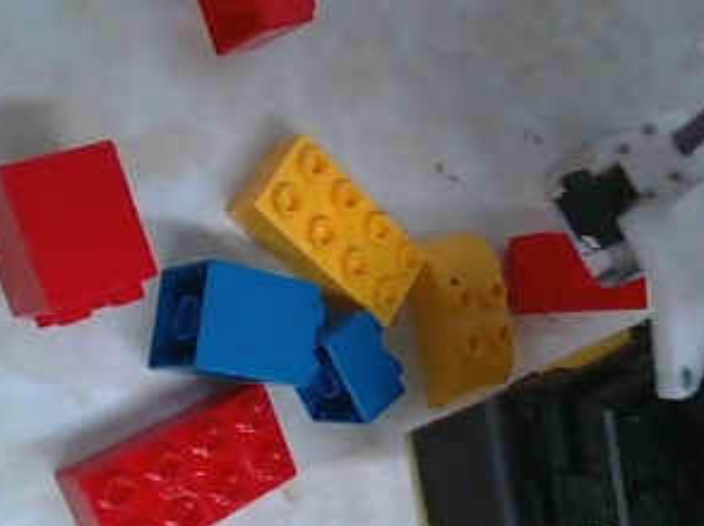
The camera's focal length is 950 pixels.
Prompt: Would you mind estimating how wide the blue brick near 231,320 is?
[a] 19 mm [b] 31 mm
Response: b

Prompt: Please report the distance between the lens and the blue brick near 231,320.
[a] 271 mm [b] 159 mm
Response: a

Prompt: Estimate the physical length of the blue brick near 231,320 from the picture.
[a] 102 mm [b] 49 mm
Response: b

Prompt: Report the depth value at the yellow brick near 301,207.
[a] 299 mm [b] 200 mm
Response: a

